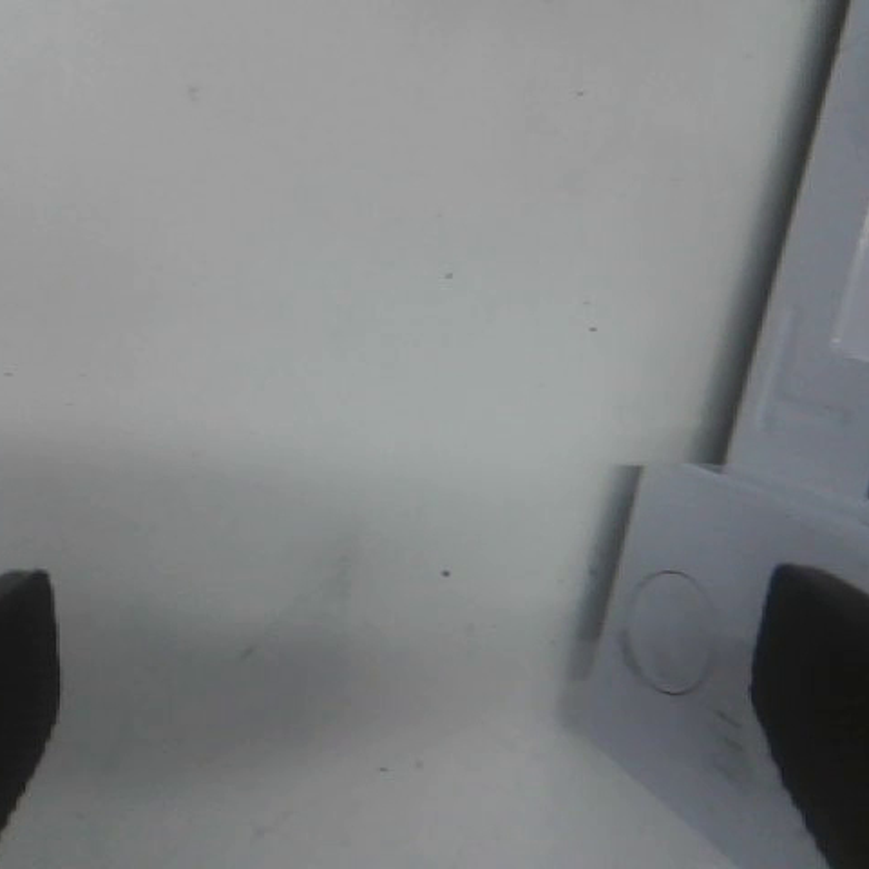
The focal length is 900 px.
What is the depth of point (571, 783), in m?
0.327
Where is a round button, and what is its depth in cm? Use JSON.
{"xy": [668, 634], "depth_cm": 27.5}
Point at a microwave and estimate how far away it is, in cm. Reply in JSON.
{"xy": [790, 679], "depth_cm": 11.3}
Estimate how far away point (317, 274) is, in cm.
25.2
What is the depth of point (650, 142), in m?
0.293
